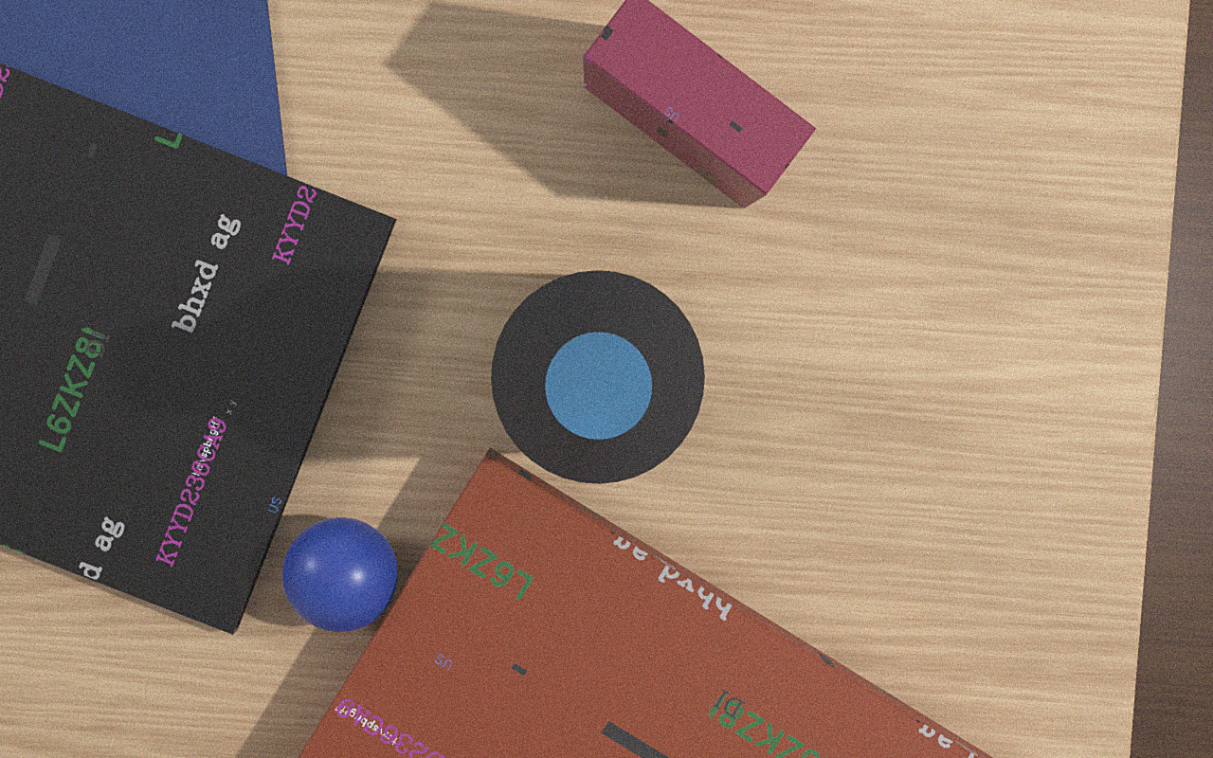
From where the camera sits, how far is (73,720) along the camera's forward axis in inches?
27.50

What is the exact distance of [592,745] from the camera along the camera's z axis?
2.198 ft

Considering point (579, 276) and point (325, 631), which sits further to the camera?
point (325, 631)

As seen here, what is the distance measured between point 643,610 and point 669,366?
0.155m

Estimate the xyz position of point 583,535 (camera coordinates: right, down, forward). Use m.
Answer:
(-0.009, 0.058, 0.666)

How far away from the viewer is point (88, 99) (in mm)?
675

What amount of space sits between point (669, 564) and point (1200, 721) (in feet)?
3.570

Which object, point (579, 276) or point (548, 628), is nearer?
point (579, 276)

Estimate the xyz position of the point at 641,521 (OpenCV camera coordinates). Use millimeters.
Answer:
(13, 55, 697)

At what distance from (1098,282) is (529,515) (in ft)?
0.777

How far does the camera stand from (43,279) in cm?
67.7

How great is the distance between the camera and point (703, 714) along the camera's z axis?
67.0 cm

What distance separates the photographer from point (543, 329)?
0.543m

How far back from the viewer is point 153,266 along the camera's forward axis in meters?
0.678

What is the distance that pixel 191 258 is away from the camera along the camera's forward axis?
0.678m

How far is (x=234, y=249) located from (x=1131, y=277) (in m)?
0.343
